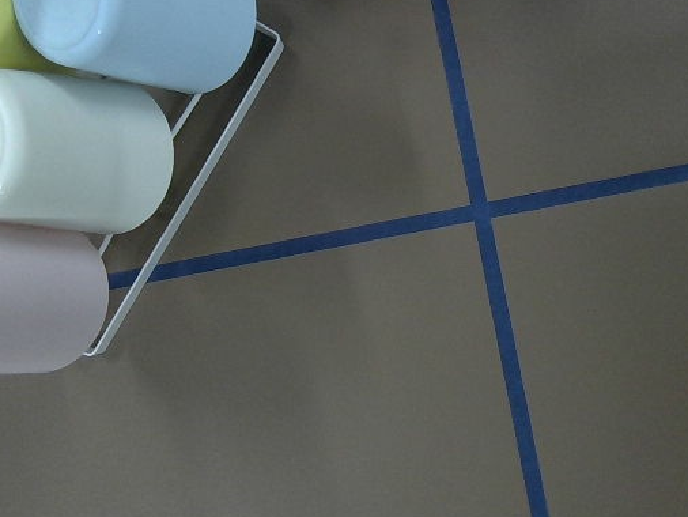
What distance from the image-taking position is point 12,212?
9.78 inches

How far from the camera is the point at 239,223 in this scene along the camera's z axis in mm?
389

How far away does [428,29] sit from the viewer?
15.07 inches

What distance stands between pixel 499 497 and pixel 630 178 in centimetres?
20.0

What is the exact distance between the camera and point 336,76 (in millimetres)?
387

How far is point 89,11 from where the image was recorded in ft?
0.782

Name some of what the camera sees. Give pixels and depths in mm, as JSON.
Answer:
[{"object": "cup rack", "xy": [191, 196], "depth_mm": 388}]

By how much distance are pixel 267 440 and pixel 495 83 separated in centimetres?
25.5

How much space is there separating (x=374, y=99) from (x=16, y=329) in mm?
235

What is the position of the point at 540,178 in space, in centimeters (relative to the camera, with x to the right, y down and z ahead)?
(11.6, -4.7, 37.5)

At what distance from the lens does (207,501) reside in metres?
0.385

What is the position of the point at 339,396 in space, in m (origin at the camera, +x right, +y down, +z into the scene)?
(-0.003, 0.083, 0.381)

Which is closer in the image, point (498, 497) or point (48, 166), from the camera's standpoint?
point (48, 166)

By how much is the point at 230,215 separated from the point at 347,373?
12.0 centimetres

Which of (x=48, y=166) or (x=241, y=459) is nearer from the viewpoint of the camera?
(x=48, y=166)

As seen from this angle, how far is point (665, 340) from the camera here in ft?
1.201

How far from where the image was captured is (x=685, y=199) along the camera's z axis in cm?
36.7
